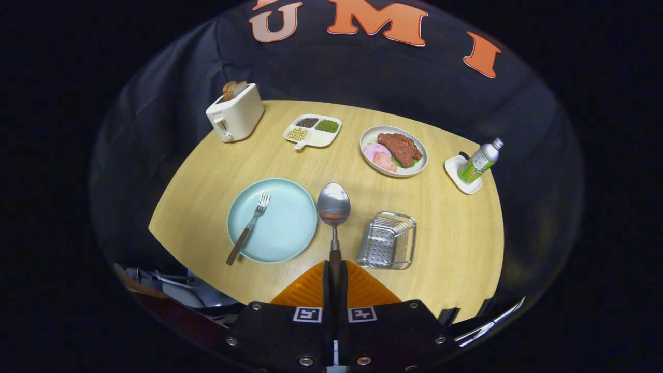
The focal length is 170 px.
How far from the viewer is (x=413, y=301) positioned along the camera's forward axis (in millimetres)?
65

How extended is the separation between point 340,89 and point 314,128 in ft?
1.004

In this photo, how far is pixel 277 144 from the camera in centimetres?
47.7

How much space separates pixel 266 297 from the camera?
267mm

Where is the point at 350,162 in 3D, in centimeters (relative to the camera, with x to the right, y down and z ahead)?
(3.9, -9.3, 44.1)

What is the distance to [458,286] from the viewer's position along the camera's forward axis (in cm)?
26.7

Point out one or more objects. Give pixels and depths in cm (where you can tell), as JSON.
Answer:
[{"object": "spoon", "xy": [334, 217]}, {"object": "counter", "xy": [445, 248], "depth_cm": 32.0}, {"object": "white coaster", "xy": [453, 168], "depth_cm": 42.7}, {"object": "wire cutlery holder", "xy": [387, 241]}, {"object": "plate", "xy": [290, 228], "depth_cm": 34.3}]

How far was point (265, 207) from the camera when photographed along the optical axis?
0.363 m

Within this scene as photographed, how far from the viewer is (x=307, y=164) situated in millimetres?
438

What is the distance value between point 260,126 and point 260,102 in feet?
0.390

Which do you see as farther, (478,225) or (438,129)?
(438,129)

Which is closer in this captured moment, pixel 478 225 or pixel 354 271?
pixel 354 271

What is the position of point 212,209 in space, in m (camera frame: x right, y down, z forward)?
(-0.324, 0.048, 0.359)

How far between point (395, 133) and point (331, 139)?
0.677 ft

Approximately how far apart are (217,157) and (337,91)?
1.844ft

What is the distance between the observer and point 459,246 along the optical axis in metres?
0.318

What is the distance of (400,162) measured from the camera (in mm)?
425

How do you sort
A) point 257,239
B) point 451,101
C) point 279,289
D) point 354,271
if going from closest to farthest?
point 354,271 → point 279,289 → point 257,239 → point 451,101
